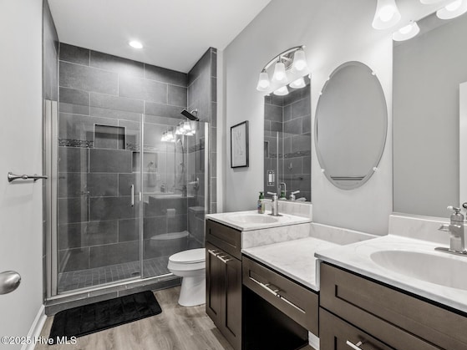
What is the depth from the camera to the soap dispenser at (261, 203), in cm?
216.8
